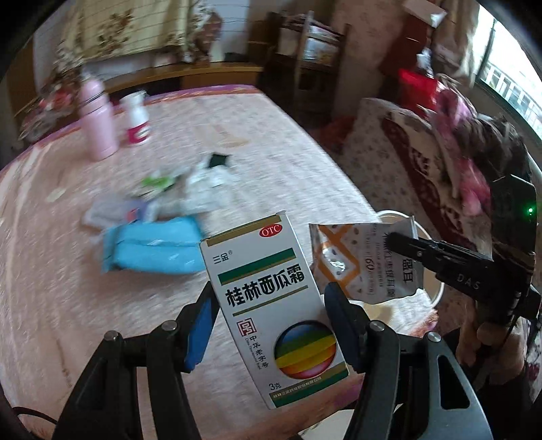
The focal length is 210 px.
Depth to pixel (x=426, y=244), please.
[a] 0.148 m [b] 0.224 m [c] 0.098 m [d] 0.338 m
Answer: [a] 0.148 m
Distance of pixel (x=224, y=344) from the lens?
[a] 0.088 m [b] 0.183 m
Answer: [b] 0.183 m
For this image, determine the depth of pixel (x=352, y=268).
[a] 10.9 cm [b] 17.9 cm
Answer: [b] 17.9 cm
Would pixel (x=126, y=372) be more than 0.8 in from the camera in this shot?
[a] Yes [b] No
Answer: [a] Yes
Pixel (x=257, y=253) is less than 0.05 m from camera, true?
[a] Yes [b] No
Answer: [b] No
